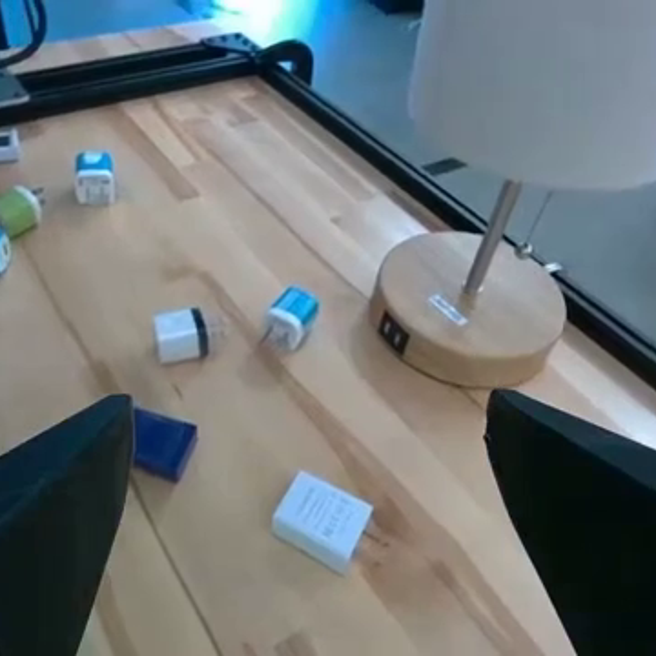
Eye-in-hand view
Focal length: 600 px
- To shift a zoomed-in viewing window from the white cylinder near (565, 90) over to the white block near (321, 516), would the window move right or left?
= left
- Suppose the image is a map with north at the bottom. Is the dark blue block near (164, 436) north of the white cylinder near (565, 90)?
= yes
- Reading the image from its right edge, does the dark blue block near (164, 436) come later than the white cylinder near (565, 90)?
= yes
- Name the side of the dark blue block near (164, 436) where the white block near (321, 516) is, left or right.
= right
